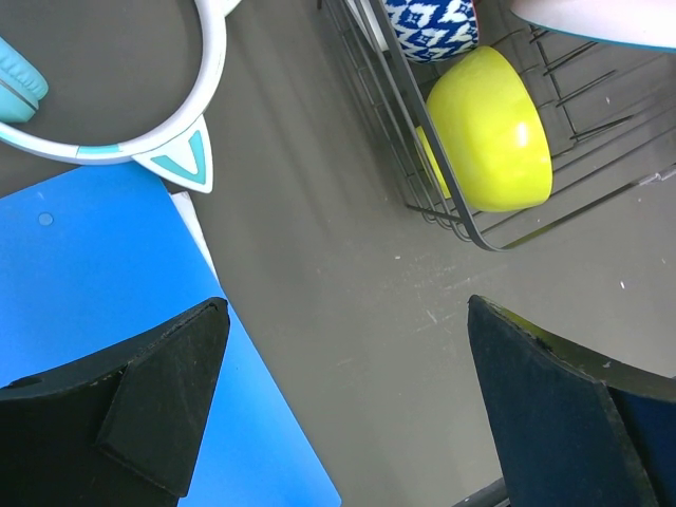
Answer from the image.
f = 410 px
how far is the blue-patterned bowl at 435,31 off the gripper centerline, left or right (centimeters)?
My estimate is 5.2 centimeters to the right.
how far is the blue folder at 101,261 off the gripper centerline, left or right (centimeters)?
My estimate is 16.4 centimeters to the left.
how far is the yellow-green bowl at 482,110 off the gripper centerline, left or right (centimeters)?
My estimate is 7.5 centimeters to the right.
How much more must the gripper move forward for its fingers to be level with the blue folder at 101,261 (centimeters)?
9.0 centimeters from the fingertips.
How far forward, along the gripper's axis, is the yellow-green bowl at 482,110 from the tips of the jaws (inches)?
Estimated 5.0 inches.
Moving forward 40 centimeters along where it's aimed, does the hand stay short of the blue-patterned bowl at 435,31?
No.
